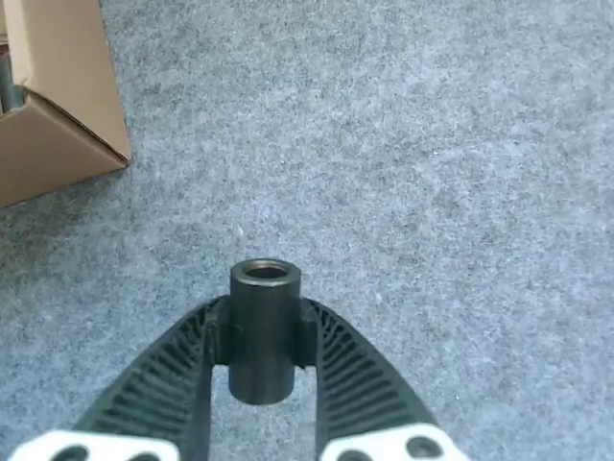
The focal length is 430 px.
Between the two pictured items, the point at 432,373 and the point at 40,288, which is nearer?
the point at 432,373

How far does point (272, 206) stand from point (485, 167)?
0.089m

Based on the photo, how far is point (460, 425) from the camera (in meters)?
0.160

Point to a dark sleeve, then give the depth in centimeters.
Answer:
(264, 289), 11.2 centimeters

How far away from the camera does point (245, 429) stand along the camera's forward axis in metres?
0.170

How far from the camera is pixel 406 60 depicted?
18.8 centimetres

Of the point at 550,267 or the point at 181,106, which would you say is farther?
the point at 181,106

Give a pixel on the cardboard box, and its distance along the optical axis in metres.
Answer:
[59, 116], 0.148 metres

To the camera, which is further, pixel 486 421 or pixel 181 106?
pixel 181 106

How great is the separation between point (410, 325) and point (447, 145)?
75 mm

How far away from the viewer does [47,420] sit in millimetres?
183

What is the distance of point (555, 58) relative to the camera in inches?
7.10

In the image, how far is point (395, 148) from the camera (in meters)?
0.181

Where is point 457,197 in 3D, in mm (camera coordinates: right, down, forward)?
(57, -13, 174)

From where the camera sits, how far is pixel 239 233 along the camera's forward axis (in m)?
0.187

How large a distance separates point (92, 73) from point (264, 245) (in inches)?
3.96

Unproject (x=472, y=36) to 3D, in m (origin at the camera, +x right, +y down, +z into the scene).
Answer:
(0.068, -0.084, 0.187)

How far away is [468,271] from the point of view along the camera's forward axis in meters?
0.169

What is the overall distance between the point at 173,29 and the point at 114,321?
0.449 ft
